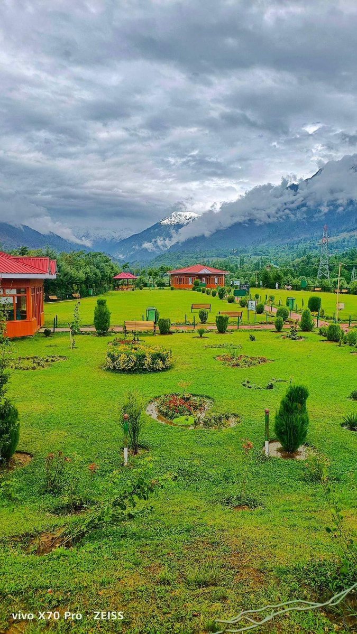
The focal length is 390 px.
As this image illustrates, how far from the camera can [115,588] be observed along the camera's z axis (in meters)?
3.71

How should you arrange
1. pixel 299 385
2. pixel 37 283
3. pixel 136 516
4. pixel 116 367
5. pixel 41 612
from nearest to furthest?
pixel 41 612 → pixel 136 516 → pixel 299 385 → pixel 116 367 → pixel 37 283

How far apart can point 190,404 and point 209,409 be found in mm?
530

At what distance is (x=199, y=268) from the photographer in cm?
6688

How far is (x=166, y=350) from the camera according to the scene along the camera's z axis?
48.3 ft

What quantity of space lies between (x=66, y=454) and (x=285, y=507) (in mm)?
4081

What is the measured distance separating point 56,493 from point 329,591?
12.9ft

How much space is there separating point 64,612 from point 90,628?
315 mm

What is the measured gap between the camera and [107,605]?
11.5 ft

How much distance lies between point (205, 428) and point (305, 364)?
782 cm

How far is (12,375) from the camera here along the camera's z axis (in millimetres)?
13109

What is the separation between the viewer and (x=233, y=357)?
16.0m

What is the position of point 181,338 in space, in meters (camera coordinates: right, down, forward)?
(0.14, 1.18, 21.16)

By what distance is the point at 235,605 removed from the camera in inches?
137

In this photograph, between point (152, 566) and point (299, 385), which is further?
point (299, 385)

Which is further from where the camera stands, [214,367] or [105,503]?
[214,367]

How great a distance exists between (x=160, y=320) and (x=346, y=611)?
19079 millimetres

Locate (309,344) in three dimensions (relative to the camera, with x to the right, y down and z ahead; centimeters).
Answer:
(665, 138, 1998)

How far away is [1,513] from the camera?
5.35 metres

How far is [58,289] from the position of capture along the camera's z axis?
46.6m

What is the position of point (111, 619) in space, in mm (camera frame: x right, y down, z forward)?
(-566, 2575, 3346)

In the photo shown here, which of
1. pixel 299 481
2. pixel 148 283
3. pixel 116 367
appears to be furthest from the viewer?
pixel 148 283

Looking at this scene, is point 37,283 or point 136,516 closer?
point 136,516
